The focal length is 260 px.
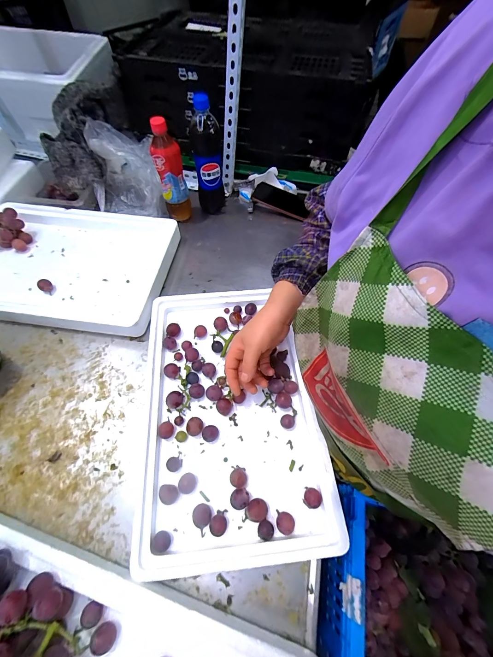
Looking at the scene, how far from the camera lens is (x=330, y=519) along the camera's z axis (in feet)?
1.154

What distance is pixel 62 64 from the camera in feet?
2.808

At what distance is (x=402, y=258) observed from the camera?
0.201 metres

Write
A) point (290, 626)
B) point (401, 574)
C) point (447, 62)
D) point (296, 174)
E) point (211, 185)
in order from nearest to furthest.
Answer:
point (447, 62) < point (290, 626) < point (401, 574) < point (211, 185) < point (296, 174)

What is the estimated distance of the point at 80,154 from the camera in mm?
652

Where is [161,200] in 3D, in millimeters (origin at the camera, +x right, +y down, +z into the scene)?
(-224, -340, 696)

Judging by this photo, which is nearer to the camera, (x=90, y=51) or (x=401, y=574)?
(x=401, y=574)

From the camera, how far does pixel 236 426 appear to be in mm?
425

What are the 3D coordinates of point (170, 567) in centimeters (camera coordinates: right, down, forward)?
(-9.3, 29.3, 32.2)

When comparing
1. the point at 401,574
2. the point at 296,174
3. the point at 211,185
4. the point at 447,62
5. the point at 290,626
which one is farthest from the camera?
the point at 296,174

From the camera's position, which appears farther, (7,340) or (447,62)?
(7,340)

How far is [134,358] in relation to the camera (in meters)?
0.499

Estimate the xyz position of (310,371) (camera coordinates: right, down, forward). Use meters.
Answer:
(0.074, 0.049, 0.301)

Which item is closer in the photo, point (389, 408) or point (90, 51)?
point (389, 408)

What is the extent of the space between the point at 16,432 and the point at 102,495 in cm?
18.6

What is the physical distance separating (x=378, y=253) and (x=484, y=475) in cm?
16.6

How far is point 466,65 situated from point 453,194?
0.253ft

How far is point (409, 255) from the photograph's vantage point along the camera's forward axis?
197 millimetres

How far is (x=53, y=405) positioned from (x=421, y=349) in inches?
21.34

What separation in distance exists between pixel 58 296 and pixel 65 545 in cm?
43.4

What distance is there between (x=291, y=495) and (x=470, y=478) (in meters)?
0.269

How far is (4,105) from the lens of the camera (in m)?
0.744

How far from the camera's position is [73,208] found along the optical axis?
62.3cm
